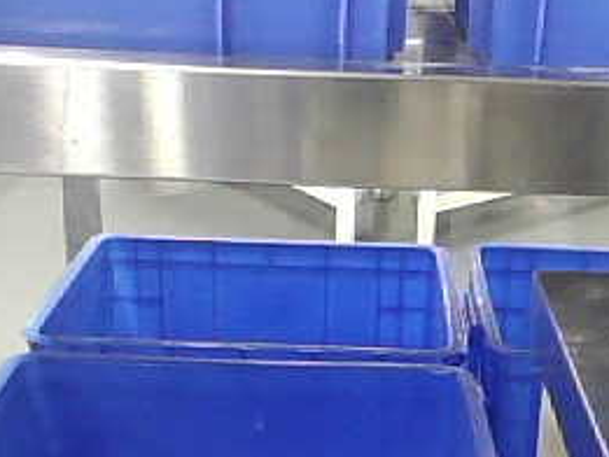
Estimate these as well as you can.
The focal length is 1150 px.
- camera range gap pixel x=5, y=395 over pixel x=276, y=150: 0.39 m
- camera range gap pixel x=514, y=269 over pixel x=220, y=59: 0.70 m
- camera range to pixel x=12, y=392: 0.99 m
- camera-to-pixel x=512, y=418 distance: 1.06 m
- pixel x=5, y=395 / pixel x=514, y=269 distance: 0.60 m
